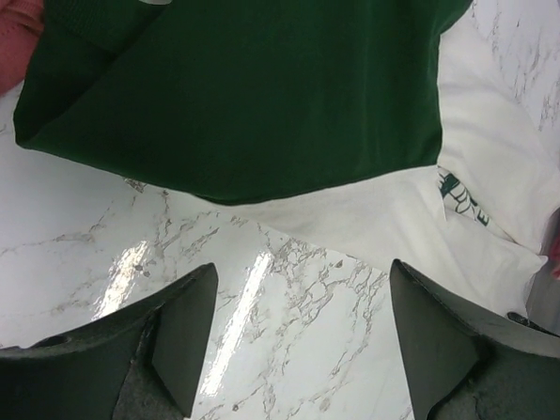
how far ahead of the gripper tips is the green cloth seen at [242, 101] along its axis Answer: approximately 9.6 cm
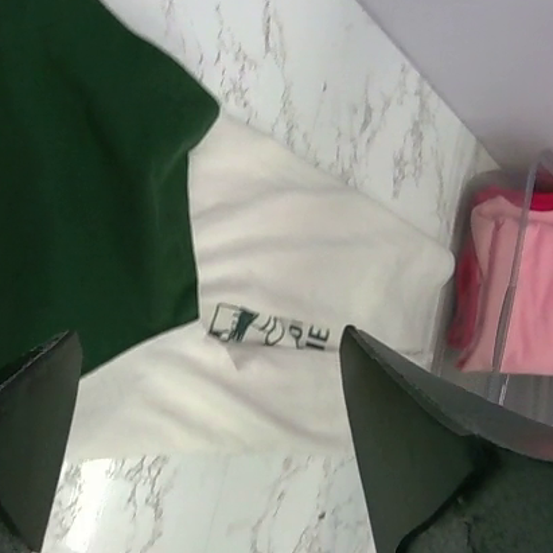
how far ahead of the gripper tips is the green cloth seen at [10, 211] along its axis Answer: approximately 12.6 cm
